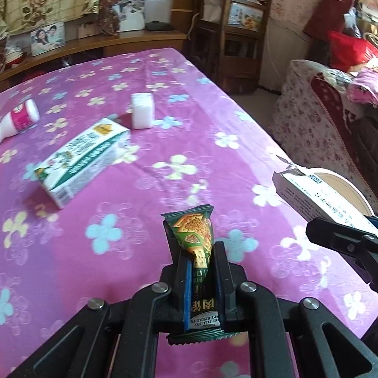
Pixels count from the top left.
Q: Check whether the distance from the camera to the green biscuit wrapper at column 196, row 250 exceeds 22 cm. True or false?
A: false
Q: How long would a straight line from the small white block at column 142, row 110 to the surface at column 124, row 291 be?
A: 22.9 cm
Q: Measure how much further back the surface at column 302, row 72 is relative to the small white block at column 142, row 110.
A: 40.1 cm
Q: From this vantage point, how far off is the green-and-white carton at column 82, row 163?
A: 20.1 cm
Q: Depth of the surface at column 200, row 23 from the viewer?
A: 115.9 cm
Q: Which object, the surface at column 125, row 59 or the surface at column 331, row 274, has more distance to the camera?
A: the surface at column 125, row 59
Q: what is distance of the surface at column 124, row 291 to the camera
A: 15.7 cm
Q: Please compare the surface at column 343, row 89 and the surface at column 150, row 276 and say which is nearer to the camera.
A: the surface at column 150, row 276
